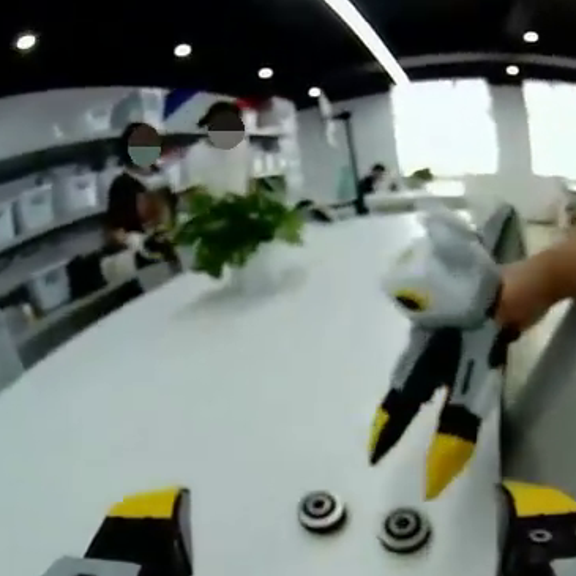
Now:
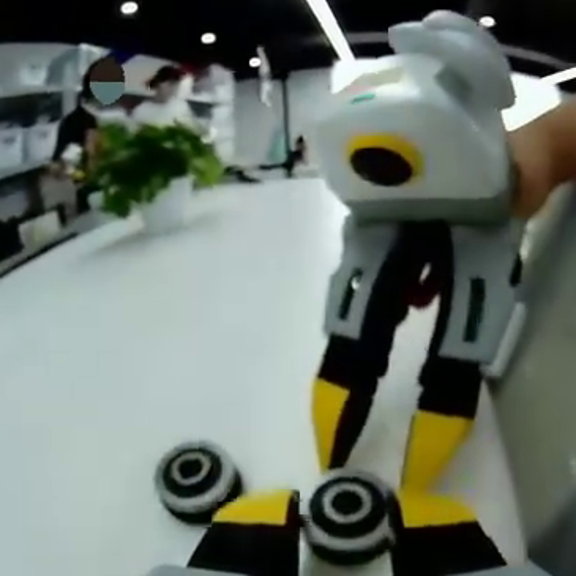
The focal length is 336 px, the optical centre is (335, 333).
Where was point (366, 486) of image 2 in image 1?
[413, 515]
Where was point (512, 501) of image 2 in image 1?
[498, 528]
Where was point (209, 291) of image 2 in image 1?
[309, 365]
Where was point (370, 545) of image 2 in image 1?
[412, 545]
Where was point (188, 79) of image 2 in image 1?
[250, 115]
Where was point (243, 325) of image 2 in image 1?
[340, 401]
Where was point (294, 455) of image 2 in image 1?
[376, 495]
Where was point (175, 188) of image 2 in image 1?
[264, 251]
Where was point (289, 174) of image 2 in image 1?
[361, 209]
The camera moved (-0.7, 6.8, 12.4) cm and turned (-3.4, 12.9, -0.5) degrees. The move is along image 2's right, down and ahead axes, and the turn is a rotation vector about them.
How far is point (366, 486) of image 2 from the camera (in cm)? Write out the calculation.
Same point in image 1: (413, 515)
Lens distortion: too large to triangulate
Depth by eye ≈ 13.4 cm
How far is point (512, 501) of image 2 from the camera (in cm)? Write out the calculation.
Same point in image 1: (498, 528)
Lens distortion: too large to triangulate
Depth by eye ≈ 13.6 cm
